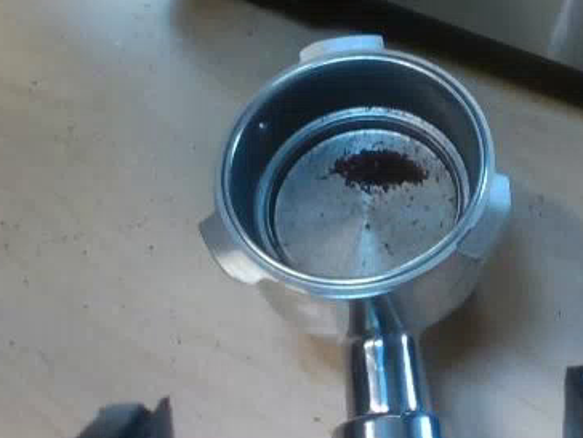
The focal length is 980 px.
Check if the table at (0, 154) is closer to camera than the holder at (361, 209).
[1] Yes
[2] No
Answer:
[2] No
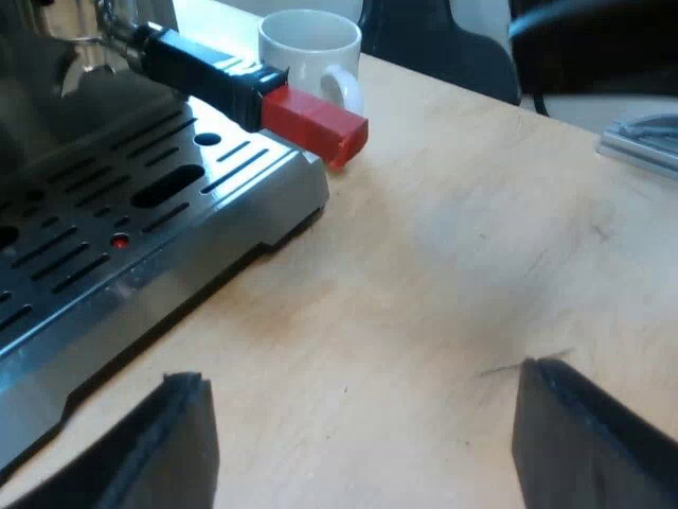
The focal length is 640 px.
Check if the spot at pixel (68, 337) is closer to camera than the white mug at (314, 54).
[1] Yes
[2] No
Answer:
[1] Yes
